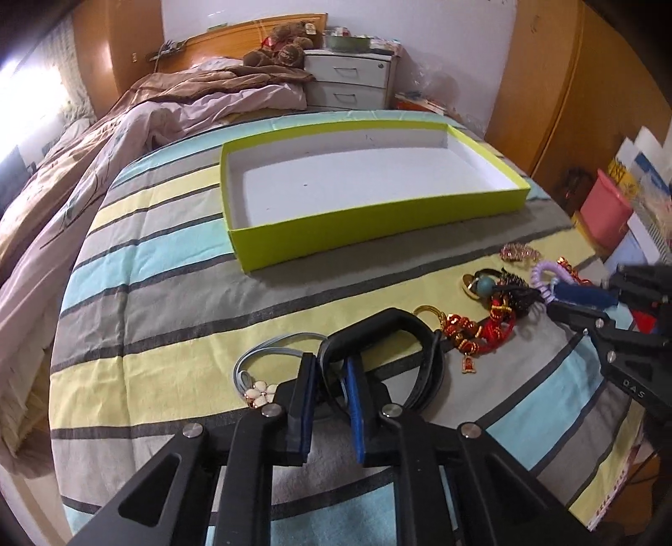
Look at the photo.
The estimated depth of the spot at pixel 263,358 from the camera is 5.1in.
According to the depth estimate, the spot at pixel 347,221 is 5.9in from the camera.
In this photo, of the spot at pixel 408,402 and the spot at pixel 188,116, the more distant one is the spot at pixel 188,116.
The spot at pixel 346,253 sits 6.7in from the camera.
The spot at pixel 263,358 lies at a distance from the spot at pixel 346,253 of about 3.4in.
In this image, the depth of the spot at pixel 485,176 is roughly 9.6in.
